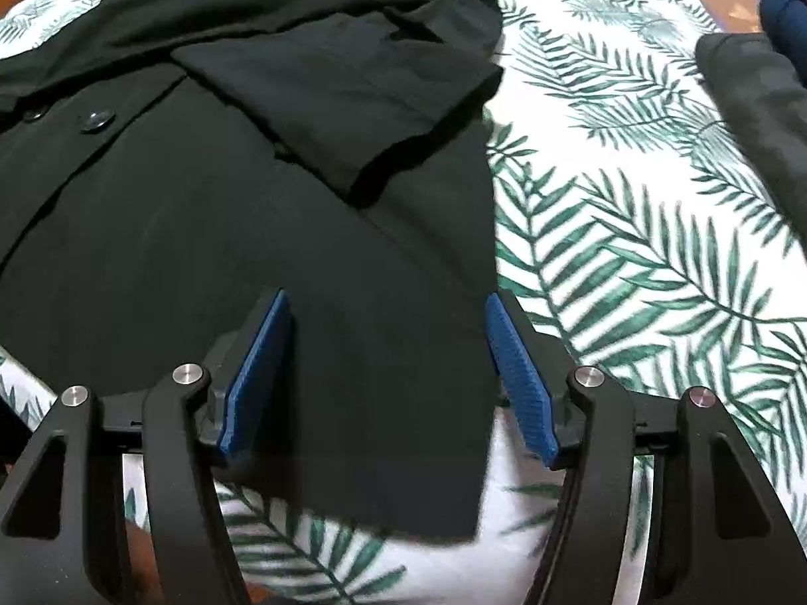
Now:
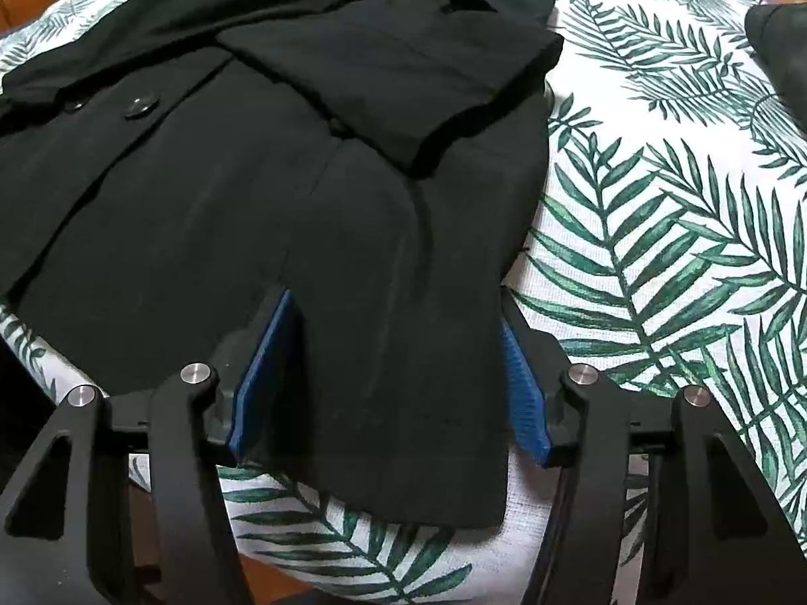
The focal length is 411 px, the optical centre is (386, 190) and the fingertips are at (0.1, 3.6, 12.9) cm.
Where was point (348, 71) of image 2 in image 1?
[296, 95]
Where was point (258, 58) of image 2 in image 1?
[210, 77]
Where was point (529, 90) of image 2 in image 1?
[469, 118]
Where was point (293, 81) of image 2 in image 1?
[242, 104]
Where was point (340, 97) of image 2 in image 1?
[287, 121]
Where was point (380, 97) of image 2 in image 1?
[325, 123]
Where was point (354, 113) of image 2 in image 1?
[299, 138]
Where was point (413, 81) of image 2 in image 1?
[355, 108]
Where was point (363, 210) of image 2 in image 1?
[309, 237]
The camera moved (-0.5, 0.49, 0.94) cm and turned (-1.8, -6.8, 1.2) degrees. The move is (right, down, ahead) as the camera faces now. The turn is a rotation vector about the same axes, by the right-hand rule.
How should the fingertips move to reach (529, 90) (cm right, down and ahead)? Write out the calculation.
Same point in image 1: (469, 118)
Lens distortion: too large to triangulate
Depth by eye ≈ 17.8 cm
Right of the camera ≈ 6.6 cm
Down from the camera ≈ -4.6 cm
From the fingertips = (right, down, depth) - fingertips = (6.6, -4.6, 17.8) - (0.1, 3.6, 12.9) = (6.5, -8.2, 4.9) cm
If I closed now, would that point be between the fingertips? no
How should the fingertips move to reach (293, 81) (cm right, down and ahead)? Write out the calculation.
Same point in image 1: (242, 104)
Lens distortion: small
Without the rotation = (242, 104) rotated by (1.8, 6.8, -1.2) degrees = (292, 96)
Shift in y = 96 - 81 = 15 px
Pixels from centre = 96 - 190 = -94 px
Depth = (focal length · move down - pixels from centre · move ahead) / shift = (411 · 0.49 - (-94) · 0.94) / 15 = (201.39 - (-88.36)) / 15 = 289.75 / 15 = 19.3 cm
Right of the camera ≈ -4.6 cm
Down from the camera ≈ -5.3 cm
From the fingertips = (right, down, depth) - fingertips = (-4.6, -5.3, 19.3) - (0.1, 3.6, 12.9) = (-4.7, -8.9, 6.4) cm
If I closed now, would that point be between the fingertips? no
